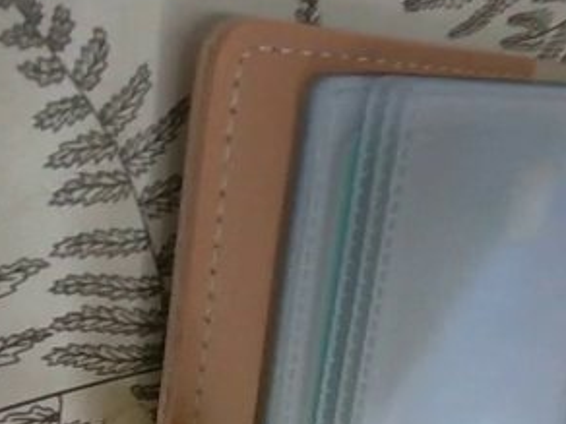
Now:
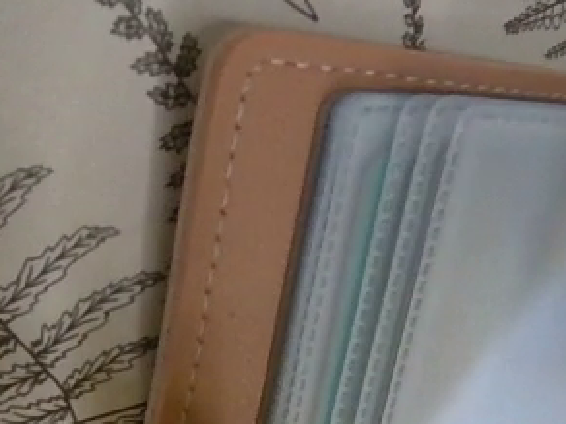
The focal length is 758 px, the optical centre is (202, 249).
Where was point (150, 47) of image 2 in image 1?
[17, 18]
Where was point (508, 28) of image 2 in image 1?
[408, 5]
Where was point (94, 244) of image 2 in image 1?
out of view
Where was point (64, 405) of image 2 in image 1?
out of view
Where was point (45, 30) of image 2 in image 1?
out of view
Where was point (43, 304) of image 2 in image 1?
out of view
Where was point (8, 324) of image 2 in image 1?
out of view
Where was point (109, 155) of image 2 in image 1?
out of view
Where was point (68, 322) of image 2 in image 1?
out of view
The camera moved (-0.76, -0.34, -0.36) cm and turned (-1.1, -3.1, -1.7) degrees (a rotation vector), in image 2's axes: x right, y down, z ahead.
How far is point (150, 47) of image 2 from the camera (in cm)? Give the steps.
In image 1: (17, 18)
Lens distortion: small
With the camera's turn undone = (17, 18) rotated by (1.1, 3.1, 1.7) degrees = (66, 0)
Shift in x = 66 - 150 = -84 px
Pixels from centre = 66 - 202 = -136 px
Depth = (focal length * move right - pixels from centre * move ahead) / shift = (758 * (-0.76) - (-136) * (-0.36)) / (-84) = (-576.08 - 48.96) / (-84) = -625.04 / (-84) = 7.4 cm
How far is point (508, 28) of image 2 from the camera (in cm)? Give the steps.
In image 1: (408, 5)
Lens distortion: small
With the camera's turn undone = (408, 5) rotated by (1.1, 3.1, 1.7) degrees = (462, -8)
Shift in x = 462 - 508 = -46 px
Pixels from centre = 462 - 202 = 260 px
Depth = (focal length * move right - pixels from centre * move ahead) / shift = (758 * (-0.76) - 260 * (-0.36)) / (-46) = (-576.08 - (-93.6)) / (-46) = -482.48 / (-46) = 10.5 cm
